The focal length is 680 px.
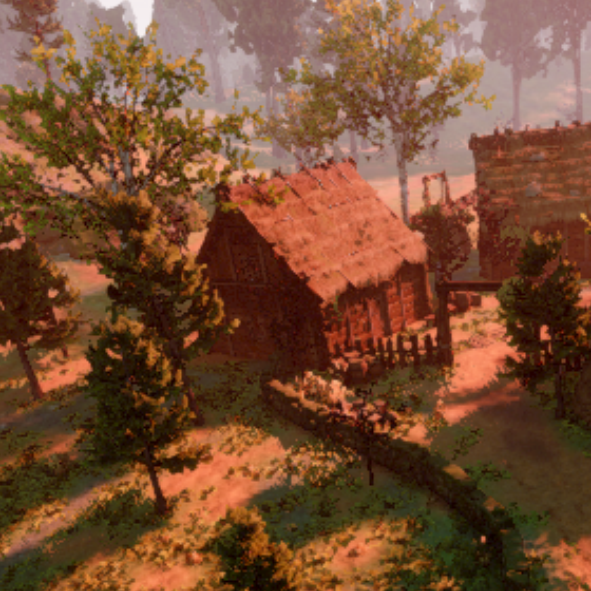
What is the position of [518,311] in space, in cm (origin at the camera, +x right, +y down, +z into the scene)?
(705, 50, 2057)

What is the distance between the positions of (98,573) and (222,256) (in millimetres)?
17249

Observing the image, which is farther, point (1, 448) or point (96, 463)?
point (1, 448)

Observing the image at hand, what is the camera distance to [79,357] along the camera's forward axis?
38366mm

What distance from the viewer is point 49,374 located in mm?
36335

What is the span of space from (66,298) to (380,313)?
1708 cm

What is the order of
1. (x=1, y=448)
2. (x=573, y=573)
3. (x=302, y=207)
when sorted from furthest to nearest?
1. (x=302, y=207)
2. (x=1, y=448)
3. (x=573, y=573)

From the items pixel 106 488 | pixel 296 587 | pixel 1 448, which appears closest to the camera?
pixel 296 587

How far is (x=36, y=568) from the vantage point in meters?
19.5

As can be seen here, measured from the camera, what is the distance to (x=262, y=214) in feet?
99.4

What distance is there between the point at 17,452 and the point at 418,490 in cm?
1698

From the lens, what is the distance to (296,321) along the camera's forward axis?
28.6 m

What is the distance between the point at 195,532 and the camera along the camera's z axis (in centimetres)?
1909

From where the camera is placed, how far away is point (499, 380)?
2525 cm

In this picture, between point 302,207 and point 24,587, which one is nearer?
point 24,587

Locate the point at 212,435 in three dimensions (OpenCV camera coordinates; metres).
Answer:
(-2.95, 5.29, 25.44)

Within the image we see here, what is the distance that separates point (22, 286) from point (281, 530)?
18.0 meters

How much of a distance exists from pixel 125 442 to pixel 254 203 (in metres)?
14.5

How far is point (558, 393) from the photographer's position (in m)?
21.0

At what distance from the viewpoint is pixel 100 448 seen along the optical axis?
18704 mm

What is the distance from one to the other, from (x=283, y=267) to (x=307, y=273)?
39.6 inches

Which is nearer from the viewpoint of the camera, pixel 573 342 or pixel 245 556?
pixel 245 556

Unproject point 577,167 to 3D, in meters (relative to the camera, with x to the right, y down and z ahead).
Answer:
(16.50, -7.41, 38.55)
